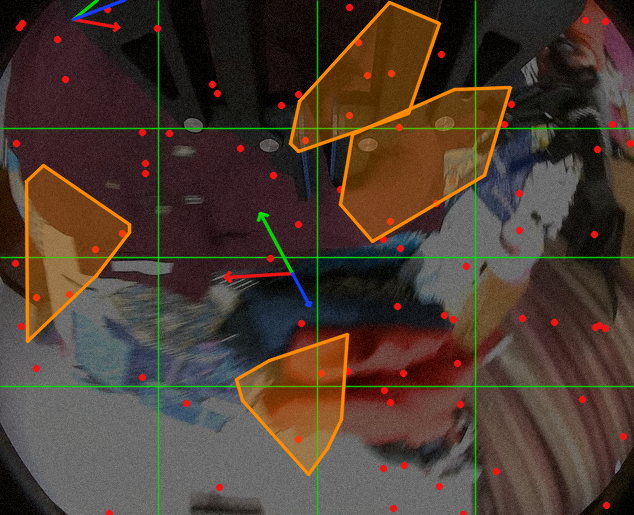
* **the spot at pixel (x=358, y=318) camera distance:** 27 centimetres.
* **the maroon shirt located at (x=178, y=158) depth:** 16 centimetres.
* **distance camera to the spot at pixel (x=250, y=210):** 20 centimetres.
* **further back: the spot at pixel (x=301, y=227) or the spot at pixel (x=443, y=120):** The spot at pixel (x=301, y=227).
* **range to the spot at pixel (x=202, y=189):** 18 centimetres.
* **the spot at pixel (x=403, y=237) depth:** 38 centimetres.
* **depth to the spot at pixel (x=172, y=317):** 29 centimetres.
